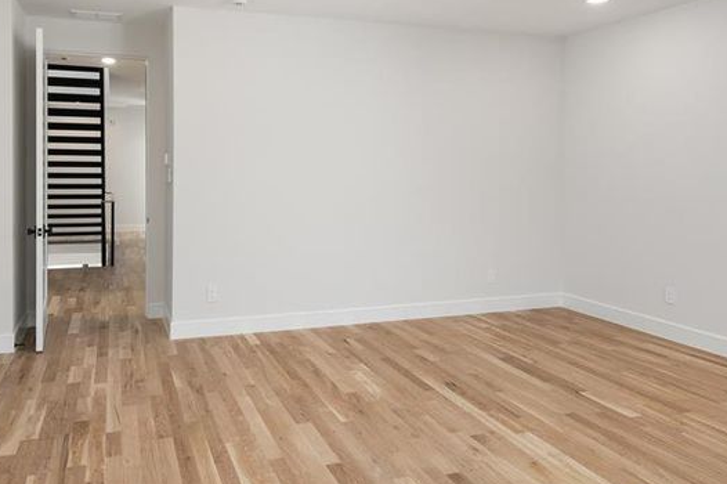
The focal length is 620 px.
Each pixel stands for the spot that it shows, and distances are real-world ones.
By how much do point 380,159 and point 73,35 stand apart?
9.13ft

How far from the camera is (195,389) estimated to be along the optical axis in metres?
3.62

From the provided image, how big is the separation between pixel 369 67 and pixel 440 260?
1814 mm

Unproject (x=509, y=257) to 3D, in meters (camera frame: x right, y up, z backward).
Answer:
(1.35, -0.14, -5.92)

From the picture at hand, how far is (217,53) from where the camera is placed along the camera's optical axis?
15.4ft

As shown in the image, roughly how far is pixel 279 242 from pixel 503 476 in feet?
9.19

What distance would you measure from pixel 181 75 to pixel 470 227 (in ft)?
9.38

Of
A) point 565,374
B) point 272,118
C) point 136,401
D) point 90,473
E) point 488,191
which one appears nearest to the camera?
point 90,473

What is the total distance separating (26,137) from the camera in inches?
191

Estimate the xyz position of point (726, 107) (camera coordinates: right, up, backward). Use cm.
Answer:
(253, 95, -453)

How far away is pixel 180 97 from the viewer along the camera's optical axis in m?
4.57

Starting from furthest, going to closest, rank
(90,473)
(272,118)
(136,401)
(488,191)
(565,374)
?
(488,191) > (272,118) > (565,374) > (136,401) > (90,473)

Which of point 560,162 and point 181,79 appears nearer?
point 181,79

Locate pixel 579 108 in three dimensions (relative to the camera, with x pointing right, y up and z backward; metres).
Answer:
(1.97, 1.23, -5.82)

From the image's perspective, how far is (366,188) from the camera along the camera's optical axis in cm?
527

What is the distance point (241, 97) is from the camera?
4769 mm

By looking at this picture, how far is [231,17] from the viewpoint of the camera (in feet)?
15.4

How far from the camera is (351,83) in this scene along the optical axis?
5153mm

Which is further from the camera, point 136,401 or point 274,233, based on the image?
point 274,233

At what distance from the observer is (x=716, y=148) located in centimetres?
461

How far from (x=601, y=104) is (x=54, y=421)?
494 cm

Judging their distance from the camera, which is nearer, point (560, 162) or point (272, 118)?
point (272, 118)

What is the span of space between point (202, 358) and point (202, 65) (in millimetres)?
2218
